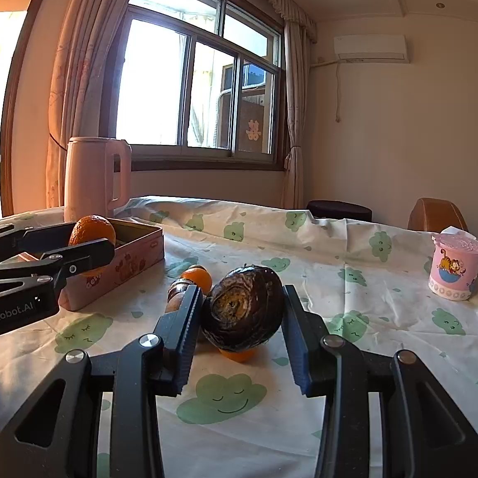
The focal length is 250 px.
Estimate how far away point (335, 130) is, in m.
2.383
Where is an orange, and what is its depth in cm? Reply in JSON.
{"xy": [197, 274], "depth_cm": 28.9}
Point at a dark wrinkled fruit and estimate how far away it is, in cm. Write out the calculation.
Position in the image: (243, 309)
Opposite edges: (202, 308), (283, 308)
Size in pixels = 283 − 202 = 81 px
Real size ≈ 3.5 cm
Depth = focal length × real size ÷ size in pixels = 250 × 3.5 ÷ 81 = 10.8 cm
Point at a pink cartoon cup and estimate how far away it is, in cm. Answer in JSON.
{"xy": [452, 276], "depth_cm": 26.8}
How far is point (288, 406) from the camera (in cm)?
14.3
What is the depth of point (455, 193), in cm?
168.6
